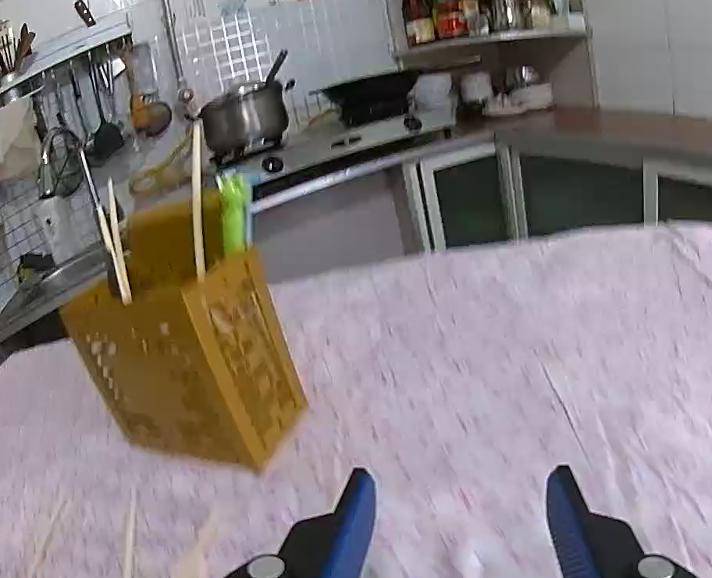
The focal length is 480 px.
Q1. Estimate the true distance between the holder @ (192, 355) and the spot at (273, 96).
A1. 114 cm

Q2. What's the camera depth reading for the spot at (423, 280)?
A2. 49 cm

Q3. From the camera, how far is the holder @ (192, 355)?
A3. 27 cm

